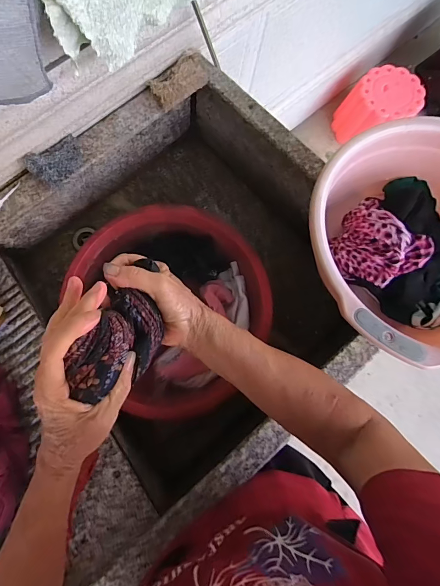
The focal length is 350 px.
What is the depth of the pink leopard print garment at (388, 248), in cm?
47.7
